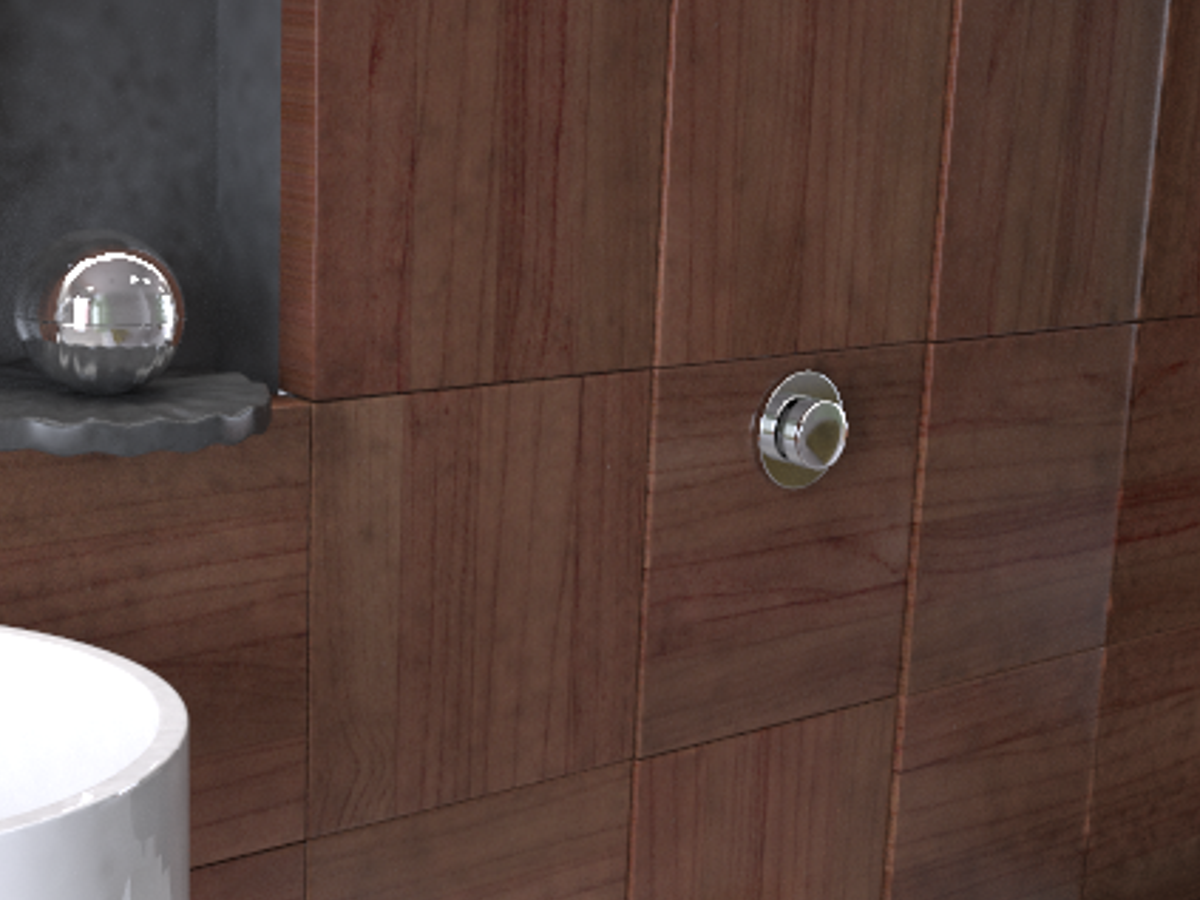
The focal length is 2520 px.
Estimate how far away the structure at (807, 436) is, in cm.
205.5
